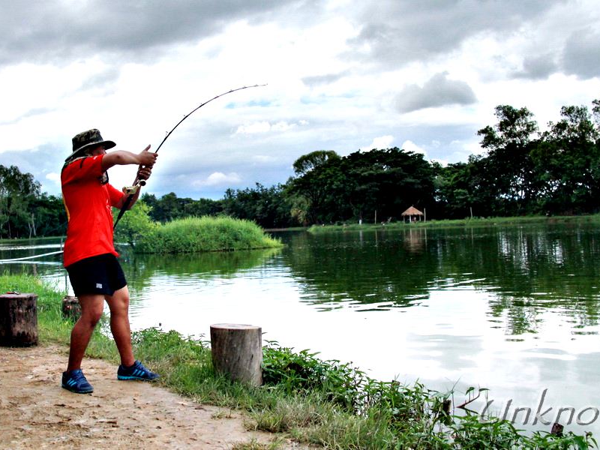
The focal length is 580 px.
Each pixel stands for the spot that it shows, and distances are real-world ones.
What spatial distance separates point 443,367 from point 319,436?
9.64 feet

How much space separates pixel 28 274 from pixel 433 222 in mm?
43281

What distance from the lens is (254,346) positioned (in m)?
4.59

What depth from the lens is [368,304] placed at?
1034cm

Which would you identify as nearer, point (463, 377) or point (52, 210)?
point (463, 377)

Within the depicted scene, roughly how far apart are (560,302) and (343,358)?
4766 millimetres

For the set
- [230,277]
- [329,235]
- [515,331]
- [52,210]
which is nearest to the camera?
[515,331]

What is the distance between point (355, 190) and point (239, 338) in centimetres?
5684

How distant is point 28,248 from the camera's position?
1481 inches

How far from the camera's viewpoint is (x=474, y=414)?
15.2 ft

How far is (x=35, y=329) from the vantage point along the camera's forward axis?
6.09 m

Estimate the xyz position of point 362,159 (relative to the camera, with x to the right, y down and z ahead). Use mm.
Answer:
(6926, -7251, 64378)

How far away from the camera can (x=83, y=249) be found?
402cm

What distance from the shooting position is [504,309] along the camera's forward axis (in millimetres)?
9228

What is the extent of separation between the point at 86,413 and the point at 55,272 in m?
16.7

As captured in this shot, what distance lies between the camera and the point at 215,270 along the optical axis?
1896cm

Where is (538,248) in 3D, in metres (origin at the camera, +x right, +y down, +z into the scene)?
(8.52, 0.84, 20.67)

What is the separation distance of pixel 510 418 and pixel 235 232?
2723 cm

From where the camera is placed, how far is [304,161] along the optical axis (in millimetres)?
78879

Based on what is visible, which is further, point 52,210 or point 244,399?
point 52,210

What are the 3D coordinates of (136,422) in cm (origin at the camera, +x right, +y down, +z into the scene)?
(-101, 122, 362)

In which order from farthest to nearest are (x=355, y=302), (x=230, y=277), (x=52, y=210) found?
(x=52, y=210) → (x=230, y=277) → (x=355, y=302)

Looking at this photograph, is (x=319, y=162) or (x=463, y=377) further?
(x=319, y=162)
